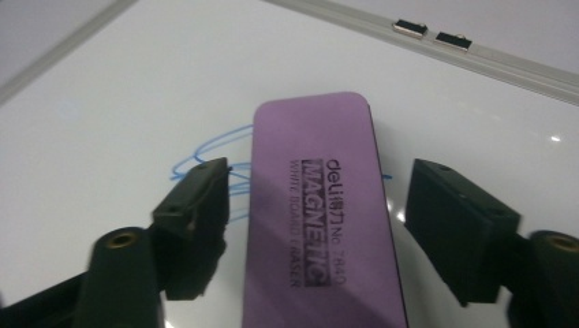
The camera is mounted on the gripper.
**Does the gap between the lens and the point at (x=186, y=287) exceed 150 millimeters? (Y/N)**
N

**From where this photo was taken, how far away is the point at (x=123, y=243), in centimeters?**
6.1

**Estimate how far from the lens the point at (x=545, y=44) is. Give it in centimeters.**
16.9

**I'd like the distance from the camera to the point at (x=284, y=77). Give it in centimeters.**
17.9

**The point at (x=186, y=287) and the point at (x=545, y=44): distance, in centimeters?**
22.1

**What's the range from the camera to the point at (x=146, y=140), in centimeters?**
17.4

